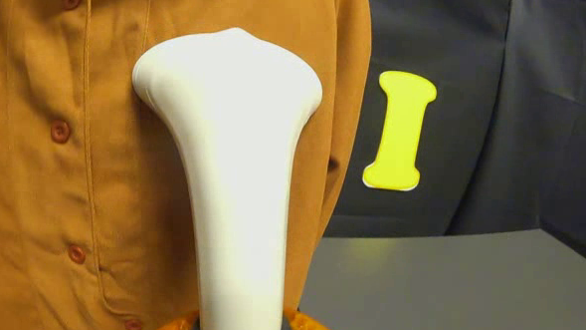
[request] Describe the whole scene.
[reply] An orange-brown garment with buttons fills the left side, with a smooth white piece that flares at its top in front of it. On the right, a bright yellow shape like a capital I is against dark fabric. Below the fabric is a plain grey surface.
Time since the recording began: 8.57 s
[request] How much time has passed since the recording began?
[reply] 8.57 seconds have passed since the recording began.
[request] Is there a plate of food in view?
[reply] No, there is no plate of food in view.
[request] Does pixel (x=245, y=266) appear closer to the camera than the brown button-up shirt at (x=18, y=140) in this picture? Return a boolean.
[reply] true
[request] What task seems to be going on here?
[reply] Possibly handling a shirt
